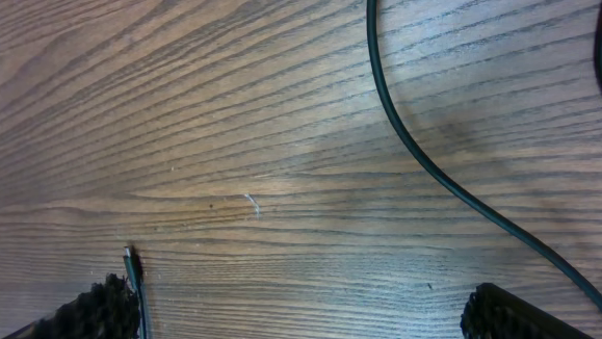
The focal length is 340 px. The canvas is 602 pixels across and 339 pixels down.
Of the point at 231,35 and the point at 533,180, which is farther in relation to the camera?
the point at 231,35

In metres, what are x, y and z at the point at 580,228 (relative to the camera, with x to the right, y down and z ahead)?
(0.136, 0.029, 0.159)

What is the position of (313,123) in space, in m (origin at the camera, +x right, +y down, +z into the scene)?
(0.007, -0.026, 0.194)

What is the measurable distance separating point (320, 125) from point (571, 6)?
0.413ft

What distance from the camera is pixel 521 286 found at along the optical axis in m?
0.17

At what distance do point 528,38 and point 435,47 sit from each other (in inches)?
1.59

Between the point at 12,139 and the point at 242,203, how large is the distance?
21.5 cm

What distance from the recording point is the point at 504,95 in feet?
0.52

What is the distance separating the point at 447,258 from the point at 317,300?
0.09 m

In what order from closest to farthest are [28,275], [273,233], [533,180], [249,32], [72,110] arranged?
[533,180] < [249,32] < [273,233] < [72,110] < [28,275]

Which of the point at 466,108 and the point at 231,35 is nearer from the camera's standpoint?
the point at 466,108

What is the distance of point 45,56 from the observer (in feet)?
0.83

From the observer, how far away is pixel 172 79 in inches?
8.66

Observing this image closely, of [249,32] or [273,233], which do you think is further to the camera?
[273,233]

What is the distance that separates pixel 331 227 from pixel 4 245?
315 mm

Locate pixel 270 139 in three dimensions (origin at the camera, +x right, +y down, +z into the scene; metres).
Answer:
(-0.018, -0.018, 0.204)

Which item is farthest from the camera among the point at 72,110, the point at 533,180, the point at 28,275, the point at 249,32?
the point at 28,275

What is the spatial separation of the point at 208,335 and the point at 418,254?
0.17 meters

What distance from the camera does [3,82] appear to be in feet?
0.90

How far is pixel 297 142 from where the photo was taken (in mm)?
199

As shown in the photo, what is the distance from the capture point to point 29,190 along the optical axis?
0.947 feet

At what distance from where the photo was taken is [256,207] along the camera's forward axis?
0.713 ft

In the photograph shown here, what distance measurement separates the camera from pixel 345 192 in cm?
19.5
